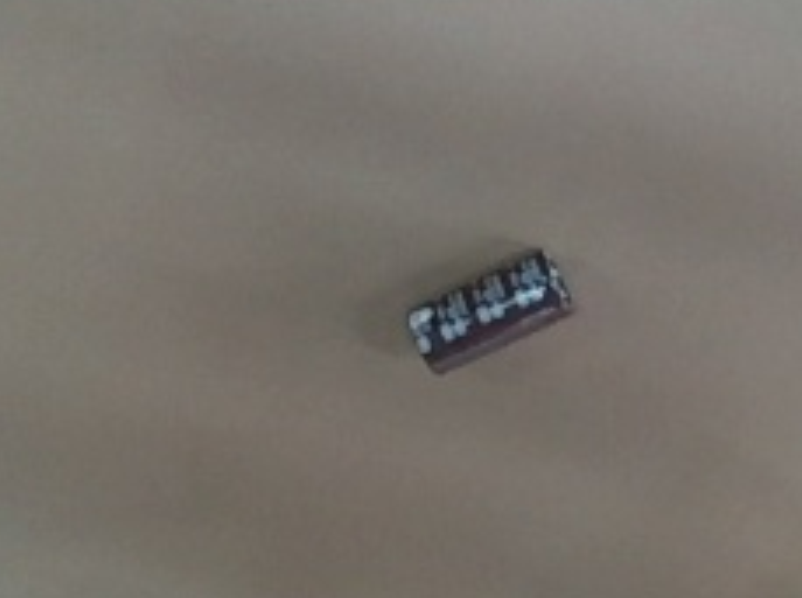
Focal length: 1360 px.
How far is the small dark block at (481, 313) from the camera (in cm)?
54.6
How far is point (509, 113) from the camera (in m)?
0.540
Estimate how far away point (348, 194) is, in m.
0.553
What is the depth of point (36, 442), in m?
0.591
